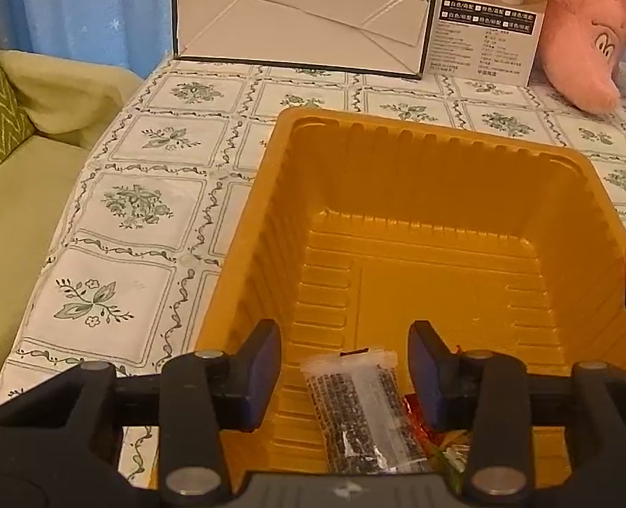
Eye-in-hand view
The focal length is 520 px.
point (42, 128) range from camera ... 1012 mm.
point (146, 214) observed depth ... 343 mm.
measured distance the worktop located at (137, 211) to point (499, 263) ... 247 mm.
more distant of the worktop located at (137, 211) / point (394, 337) ... The worktop located at (137, 211).
